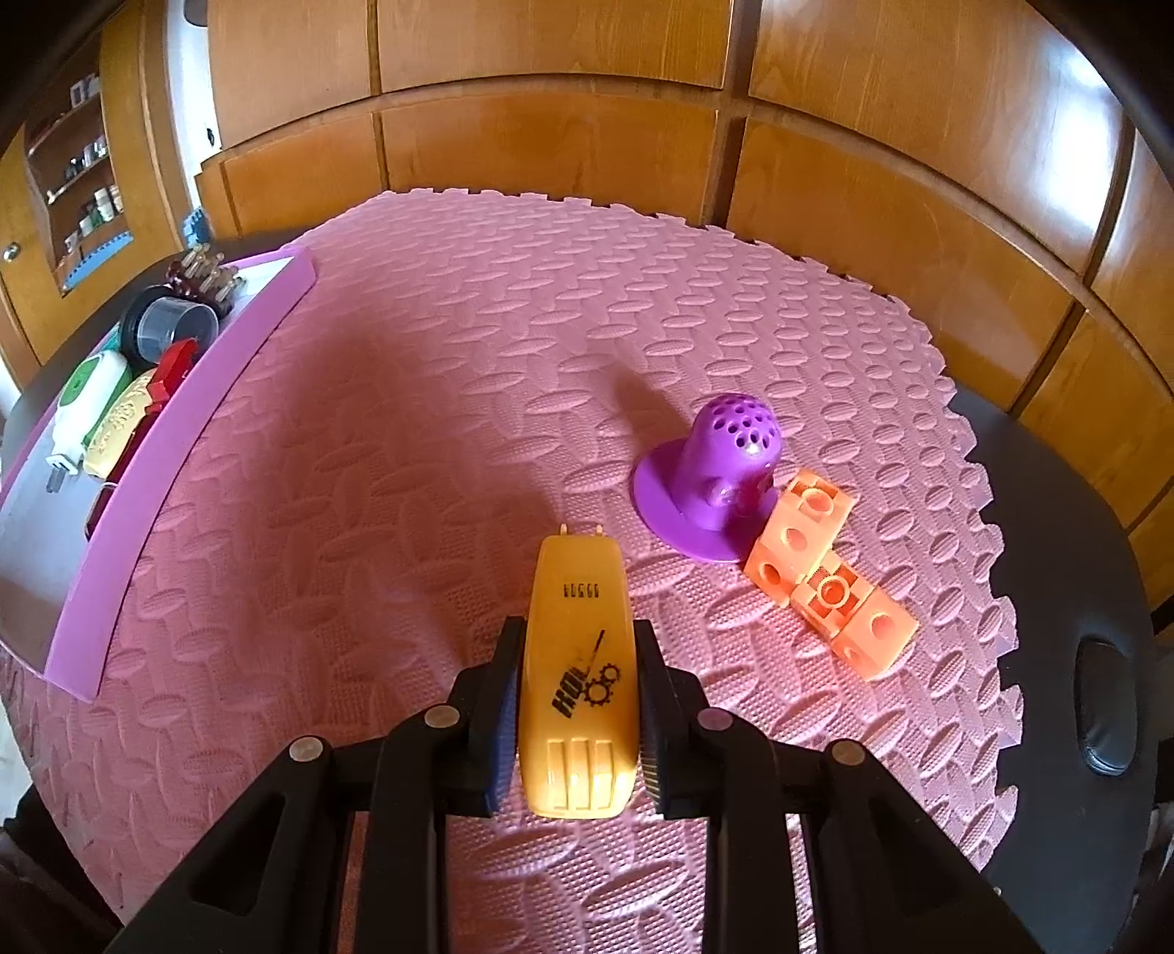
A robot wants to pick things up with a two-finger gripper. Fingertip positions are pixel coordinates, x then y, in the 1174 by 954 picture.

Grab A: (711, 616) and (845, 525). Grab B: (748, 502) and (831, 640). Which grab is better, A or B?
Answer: A

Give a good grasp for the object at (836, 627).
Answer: [[756, 671], [870, 560]]

